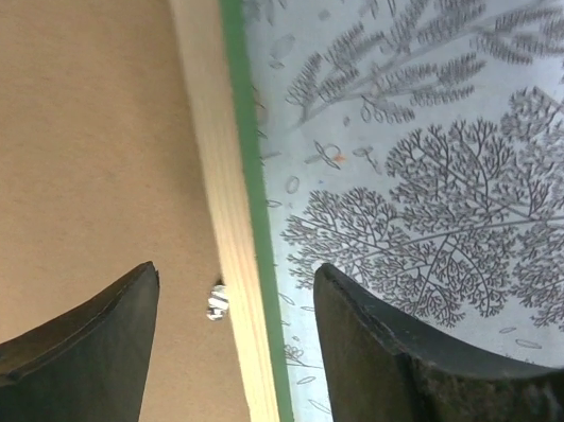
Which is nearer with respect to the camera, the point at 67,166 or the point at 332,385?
the point at 332,385

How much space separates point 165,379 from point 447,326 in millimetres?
145

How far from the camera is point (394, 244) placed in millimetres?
177

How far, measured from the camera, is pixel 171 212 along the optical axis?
0.611ft

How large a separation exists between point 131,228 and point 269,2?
107 millimetres

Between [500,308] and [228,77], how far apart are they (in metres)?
0.131

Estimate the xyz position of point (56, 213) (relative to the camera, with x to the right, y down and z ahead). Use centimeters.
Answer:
(-10.2, 0.1, 19.8)

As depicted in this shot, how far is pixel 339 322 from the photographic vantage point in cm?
11.2

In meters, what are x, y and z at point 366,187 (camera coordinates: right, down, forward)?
(0.030, -0.009, 0.169)

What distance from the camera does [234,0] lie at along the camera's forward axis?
14.5cm

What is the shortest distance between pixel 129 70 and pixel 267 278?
0.320ft

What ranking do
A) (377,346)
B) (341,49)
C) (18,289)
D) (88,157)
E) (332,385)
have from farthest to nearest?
(18,289), (88,157), (341,49), (332,385), (377,346)

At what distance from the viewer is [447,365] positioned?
0.068 m

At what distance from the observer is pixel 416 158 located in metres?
0.159

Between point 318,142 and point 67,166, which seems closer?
point 318,142

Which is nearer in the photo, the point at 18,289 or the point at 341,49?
the point at 341,49

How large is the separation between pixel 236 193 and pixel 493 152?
0.086m

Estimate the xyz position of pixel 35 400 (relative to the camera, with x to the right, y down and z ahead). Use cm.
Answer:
(-3.3, 2.6, 5.9)

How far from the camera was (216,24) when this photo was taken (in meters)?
0.143

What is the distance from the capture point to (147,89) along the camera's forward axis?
16.6 cm

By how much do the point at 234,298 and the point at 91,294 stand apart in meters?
0.078

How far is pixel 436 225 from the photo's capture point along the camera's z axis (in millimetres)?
170

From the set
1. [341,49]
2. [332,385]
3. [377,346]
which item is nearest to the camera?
[377,346]
